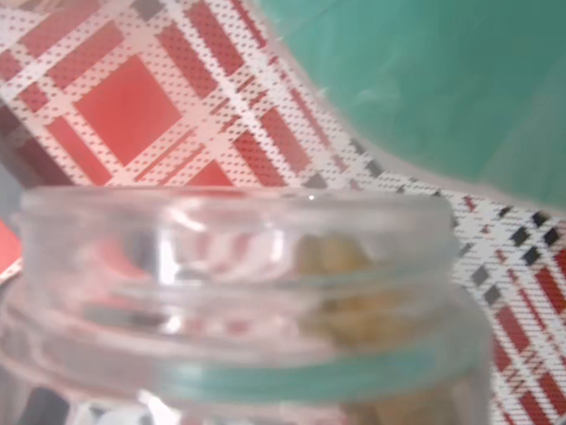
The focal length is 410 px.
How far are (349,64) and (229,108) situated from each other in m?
0.234

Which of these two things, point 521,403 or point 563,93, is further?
point 521,403

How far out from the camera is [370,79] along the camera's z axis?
6.76 inches

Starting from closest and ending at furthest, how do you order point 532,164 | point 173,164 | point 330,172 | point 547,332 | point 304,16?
point 532,164
point 304,16
point 173,164
point 330,172
point 547,332

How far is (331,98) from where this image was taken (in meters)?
0.175

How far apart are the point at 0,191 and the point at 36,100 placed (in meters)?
0.082

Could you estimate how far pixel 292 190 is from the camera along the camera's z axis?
431 millimetres

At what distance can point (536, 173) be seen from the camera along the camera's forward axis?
11.2 cm

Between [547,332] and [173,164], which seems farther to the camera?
[547,332]

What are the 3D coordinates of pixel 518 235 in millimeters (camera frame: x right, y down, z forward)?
(279, 23, 546)

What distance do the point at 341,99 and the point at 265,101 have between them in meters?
0.240

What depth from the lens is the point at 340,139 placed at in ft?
1.446

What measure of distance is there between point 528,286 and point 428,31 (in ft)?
1.587

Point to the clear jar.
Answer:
(236, 359)

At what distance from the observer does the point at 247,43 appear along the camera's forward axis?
0.383 metres

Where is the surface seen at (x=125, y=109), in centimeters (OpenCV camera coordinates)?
(-14.4, -8.7, 35.1)

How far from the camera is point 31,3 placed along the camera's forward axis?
0.238 metres

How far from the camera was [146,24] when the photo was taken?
34.5cm
